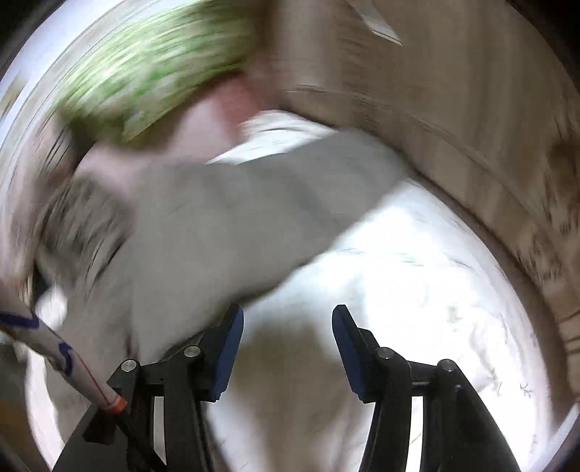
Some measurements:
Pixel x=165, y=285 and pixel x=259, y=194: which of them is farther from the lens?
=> pixel x=259, y=194
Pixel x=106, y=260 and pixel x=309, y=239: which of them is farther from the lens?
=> pixel x=106, y=260
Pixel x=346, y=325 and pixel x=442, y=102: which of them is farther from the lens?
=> pixel x=442, y=102
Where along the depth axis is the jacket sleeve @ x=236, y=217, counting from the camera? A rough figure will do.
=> approximately 17 centimetres
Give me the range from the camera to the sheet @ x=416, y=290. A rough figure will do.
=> approximately 17 centimetres
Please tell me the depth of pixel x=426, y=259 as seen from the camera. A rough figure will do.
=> approximately 18 centimetres
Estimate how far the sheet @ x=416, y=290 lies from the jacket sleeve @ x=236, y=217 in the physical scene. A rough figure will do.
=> approximately 16 centimetres
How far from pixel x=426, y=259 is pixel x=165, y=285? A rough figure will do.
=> approximately 22 centimetres
